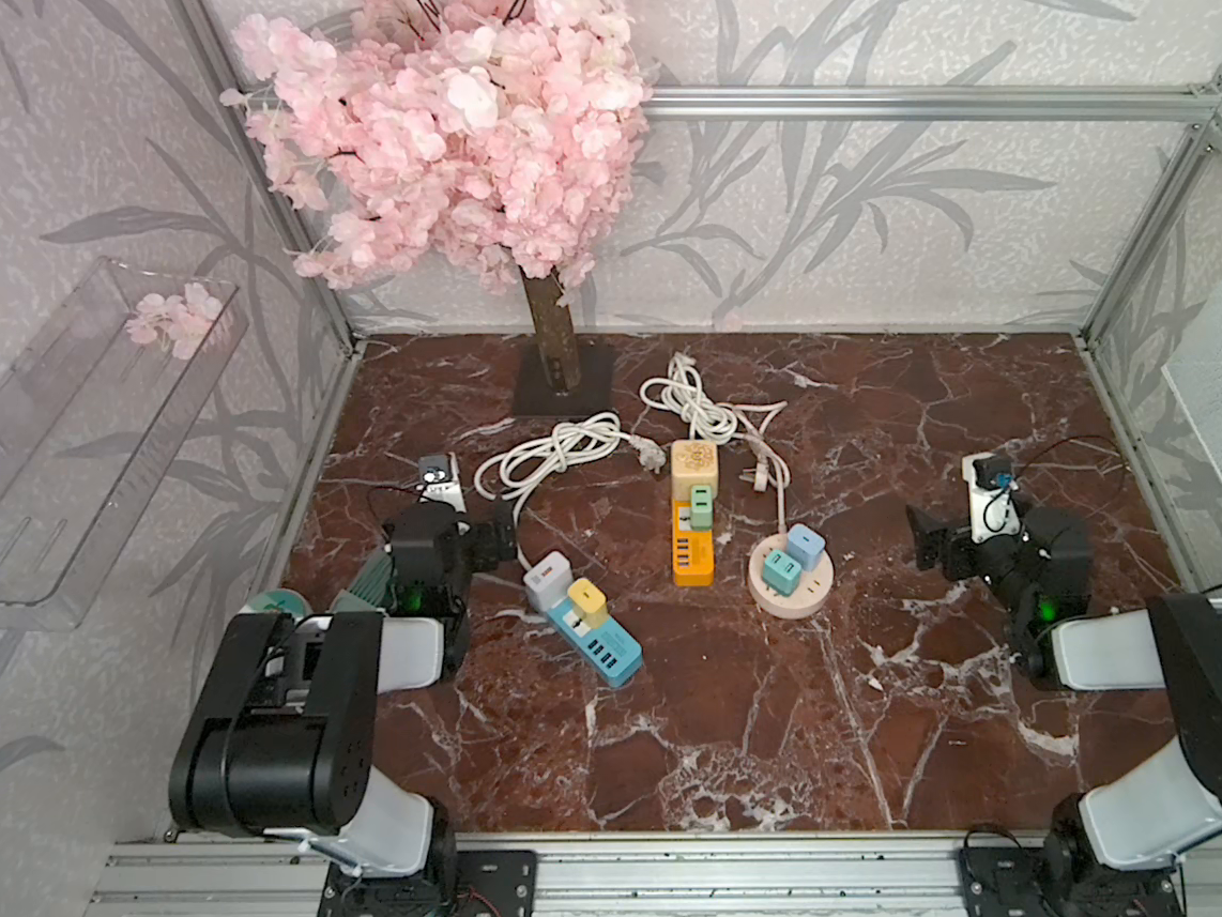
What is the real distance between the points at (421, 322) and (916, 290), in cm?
78.4
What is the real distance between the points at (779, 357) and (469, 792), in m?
0.71
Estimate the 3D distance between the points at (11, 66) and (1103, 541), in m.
1.24
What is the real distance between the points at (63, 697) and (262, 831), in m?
0.43
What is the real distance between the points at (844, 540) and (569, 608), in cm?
35.5
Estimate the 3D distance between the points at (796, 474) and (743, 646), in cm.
25.4
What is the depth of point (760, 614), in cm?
93.8
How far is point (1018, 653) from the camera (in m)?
0.74
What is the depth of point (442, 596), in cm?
73.8
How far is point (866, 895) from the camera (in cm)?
76.5
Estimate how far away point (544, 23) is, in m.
0.67
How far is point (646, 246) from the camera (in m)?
1.16
